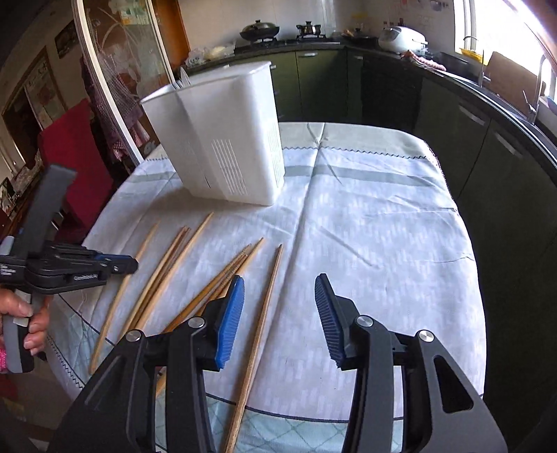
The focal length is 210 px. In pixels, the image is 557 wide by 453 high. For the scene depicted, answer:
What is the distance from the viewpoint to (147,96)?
851 mm

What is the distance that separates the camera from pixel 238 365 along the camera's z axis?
155mm

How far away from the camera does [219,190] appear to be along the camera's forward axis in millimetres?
264

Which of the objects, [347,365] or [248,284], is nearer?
[347,365]

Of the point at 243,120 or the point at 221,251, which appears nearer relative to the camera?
the point at 243,120

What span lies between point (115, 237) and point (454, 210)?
1.642 ft

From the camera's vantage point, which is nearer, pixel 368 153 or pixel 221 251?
pixel 221 251

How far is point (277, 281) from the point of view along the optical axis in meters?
0.200

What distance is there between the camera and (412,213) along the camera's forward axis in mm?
221

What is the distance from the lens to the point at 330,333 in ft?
0.267

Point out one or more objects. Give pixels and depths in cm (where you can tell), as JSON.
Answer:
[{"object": "red chair", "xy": [76, 153]}, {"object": "pale patterned cloth", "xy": [365, 225], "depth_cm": 22.2}, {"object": "single chopstick", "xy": [268, 299], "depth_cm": 18.8}]

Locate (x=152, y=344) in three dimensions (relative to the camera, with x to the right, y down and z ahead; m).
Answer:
(-0.049, 0.045, 0.065)

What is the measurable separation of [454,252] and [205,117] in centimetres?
29.6

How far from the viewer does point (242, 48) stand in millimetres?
1314

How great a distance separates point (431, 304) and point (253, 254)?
0.188 m

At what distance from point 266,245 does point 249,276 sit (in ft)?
0.128

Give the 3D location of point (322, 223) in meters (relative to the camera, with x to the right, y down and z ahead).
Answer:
(0.050, -0.007, 0.232)

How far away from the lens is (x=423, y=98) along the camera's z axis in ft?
2.105
